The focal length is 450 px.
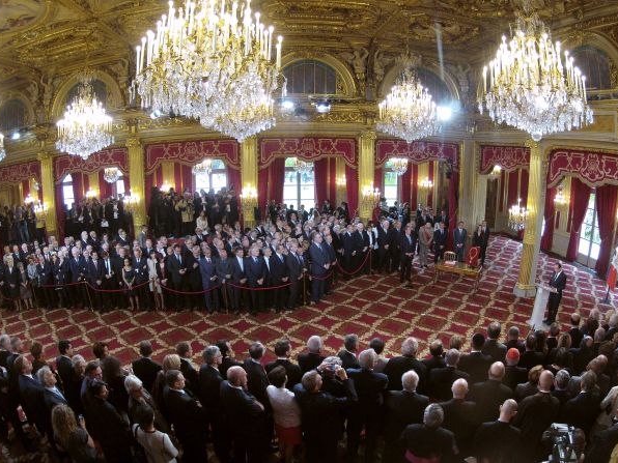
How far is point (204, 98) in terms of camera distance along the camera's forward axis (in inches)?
209

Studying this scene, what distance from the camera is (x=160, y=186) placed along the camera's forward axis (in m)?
19.6

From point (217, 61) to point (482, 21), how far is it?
747 centimetres

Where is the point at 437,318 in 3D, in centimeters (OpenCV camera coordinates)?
(264, 180, 931)

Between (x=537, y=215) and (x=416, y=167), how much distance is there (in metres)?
9.15

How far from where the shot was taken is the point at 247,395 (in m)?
4.27

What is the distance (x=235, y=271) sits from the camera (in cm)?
942

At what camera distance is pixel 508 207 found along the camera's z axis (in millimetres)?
17463

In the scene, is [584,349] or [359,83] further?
[359,83]

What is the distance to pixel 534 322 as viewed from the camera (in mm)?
9087

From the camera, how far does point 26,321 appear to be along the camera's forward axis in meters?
9.57

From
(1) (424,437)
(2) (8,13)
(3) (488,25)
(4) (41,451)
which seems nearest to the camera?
(1) (424,437)

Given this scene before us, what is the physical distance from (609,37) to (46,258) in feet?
41.1

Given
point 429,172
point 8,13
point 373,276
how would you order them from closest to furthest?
point 8,13 → point 373,276 → point 429,172

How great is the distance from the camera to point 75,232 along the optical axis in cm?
1500

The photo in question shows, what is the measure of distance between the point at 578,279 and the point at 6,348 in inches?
510

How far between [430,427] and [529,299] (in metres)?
8.05

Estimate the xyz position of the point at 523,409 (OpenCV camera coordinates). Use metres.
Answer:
(2.00, 1.67, 4.21)

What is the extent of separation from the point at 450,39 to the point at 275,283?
25.4ft

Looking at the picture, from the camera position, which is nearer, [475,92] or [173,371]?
[173,371]

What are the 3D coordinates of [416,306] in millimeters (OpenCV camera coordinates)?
(2376, 1652, 9992)

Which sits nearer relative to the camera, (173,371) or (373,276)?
(173,371)

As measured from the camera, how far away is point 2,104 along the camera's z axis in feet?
48.5
